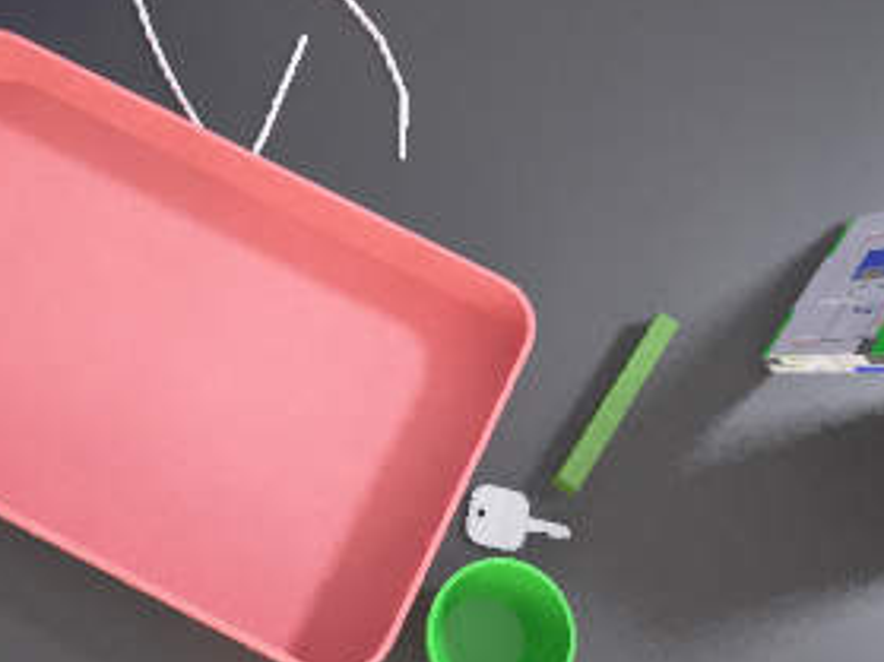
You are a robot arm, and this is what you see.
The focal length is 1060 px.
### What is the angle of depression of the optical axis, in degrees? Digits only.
70

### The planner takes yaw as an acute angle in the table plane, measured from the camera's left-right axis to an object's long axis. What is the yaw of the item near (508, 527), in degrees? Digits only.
12

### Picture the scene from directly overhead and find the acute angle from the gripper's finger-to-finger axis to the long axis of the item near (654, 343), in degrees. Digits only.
55

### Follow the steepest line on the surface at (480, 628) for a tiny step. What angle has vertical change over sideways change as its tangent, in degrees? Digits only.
0

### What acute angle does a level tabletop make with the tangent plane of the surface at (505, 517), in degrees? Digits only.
0

